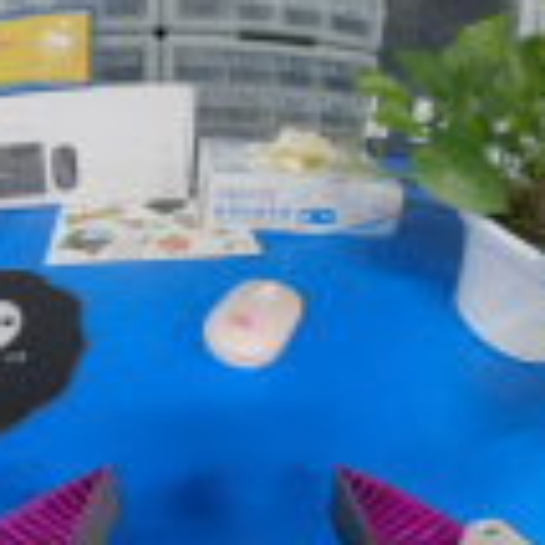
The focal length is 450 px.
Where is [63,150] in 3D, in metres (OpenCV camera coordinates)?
(-0.231, -0.142, 0.451)

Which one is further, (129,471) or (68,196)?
(68,196)

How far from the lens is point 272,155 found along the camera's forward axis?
464mm

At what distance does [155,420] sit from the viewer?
258 millimetres

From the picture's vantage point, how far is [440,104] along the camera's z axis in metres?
0.36

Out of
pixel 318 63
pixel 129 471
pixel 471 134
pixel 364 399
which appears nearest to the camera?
pixel 129 471

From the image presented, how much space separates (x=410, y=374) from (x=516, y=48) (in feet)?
1.15

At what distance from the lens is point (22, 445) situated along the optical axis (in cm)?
22.1

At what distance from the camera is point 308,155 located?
47.1 cm

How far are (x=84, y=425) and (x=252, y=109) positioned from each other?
44.4 cm

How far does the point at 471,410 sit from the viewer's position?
29.8 centimetres

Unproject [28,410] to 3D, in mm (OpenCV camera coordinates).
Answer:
(-154, 87, 243)

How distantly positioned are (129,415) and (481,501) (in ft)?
0.76

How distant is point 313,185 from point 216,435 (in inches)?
11.51

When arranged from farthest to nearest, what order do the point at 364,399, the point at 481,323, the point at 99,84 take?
the point at 99,84
the point at 481,323
the point at 364,399

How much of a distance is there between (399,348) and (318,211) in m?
0.19

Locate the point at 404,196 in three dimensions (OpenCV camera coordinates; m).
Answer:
(0.205, -0.118, 0.657)

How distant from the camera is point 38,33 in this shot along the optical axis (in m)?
0.37

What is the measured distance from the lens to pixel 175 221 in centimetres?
48.2

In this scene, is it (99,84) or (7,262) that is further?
(99,84)

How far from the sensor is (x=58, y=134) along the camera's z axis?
1.445 feet

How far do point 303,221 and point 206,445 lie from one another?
0.29 meters

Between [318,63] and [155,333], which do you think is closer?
[155,333]
